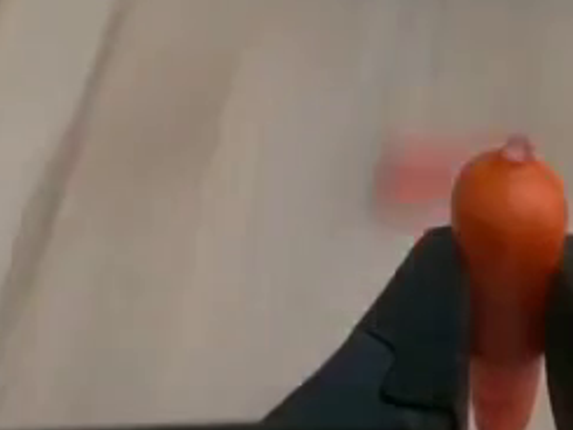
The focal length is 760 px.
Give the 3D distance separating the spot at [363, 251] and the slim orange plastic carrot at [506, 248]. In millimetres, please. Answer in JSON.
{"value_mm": 176}

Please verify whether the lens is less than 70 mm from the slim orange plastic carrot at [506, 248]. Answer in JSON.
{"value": false}

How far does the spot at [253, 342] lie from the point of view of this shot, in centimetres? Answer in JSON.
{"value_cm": 25.7}

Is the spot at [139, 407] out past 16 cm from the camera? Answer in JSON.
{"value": true}

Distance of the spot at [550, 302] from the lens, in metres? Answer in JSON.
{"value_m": 0.091}

